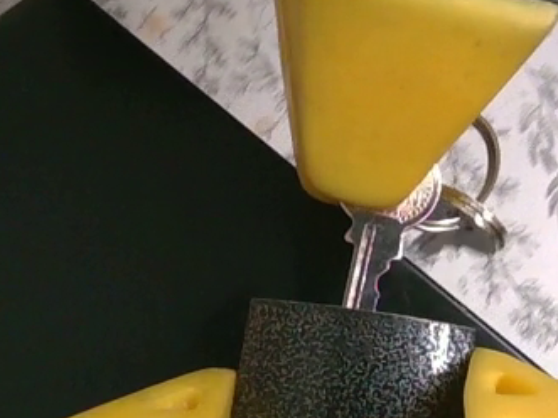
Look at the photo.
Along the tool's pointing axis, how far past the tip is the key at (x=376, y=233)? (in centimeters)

1.6

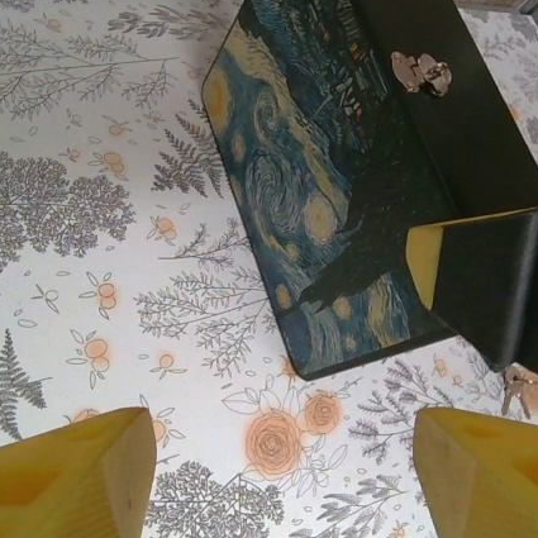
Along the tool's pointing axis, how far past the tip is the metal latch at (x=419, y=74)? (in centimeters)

18.3

